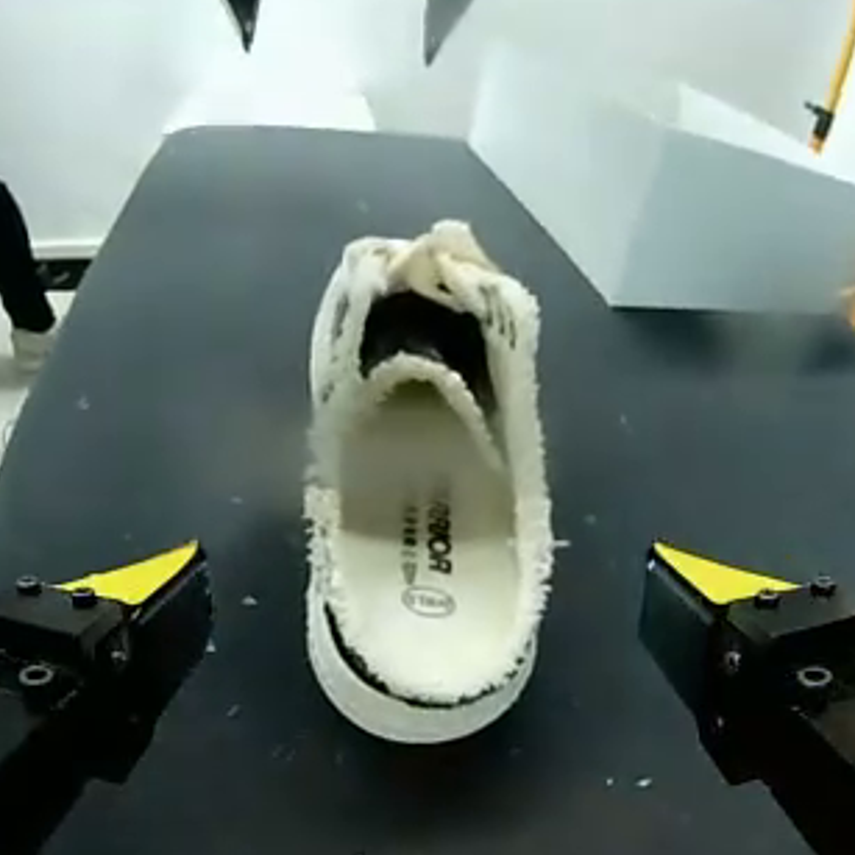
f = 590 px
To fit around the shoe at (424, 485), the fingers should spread 7.4cm.
